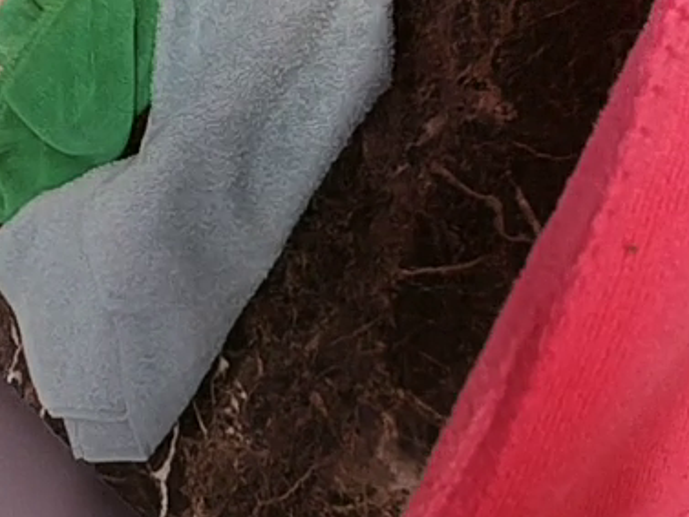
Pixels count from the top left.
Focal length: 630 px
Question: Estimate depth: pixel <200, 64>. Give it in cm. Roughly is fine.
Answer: approximately 28 cm

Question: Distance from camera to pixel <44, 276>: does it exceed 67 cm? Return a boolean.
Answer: false

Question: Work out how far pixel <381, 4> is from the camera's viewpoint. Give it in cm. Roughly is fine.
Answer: approximately 23 cm

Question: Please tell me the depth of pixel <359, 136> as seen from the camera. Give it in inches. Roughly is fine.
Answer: approximately 10 in

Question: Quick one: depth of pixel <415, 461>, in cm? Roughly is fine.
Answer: approximately 25 cm

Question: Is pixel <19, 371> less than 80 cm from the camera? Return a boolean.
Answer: true

